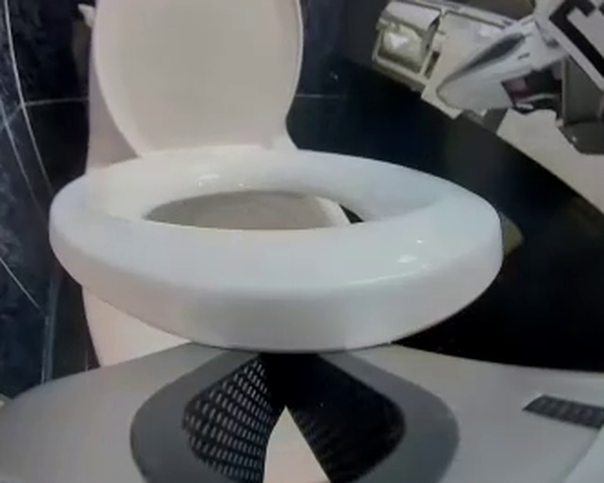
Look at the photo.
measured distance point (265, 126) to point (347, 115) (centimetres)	50.8
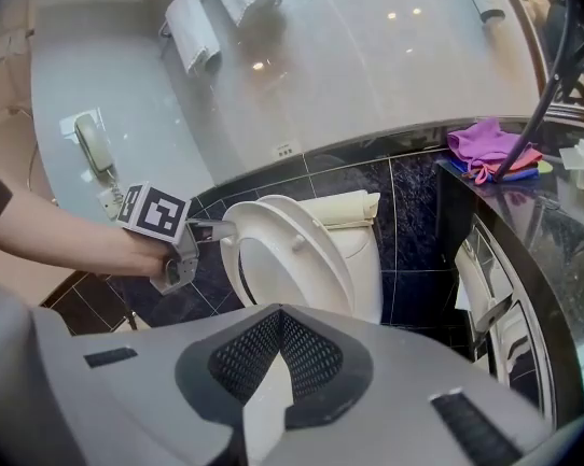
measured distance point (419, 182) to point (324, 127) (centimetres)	29.2
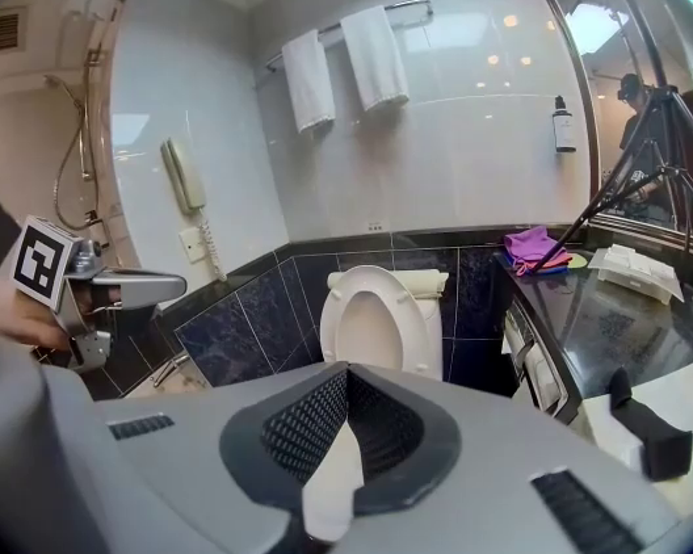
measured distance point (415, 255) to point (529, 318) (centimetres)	41.4
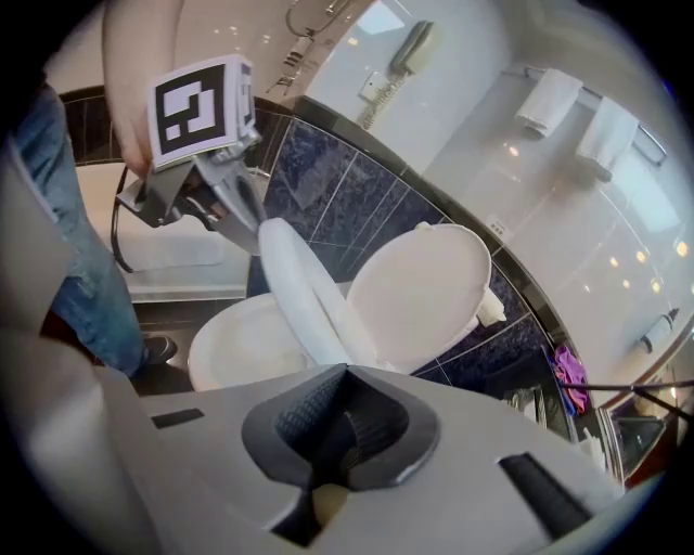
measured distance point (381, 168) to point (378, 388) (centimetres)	68.2
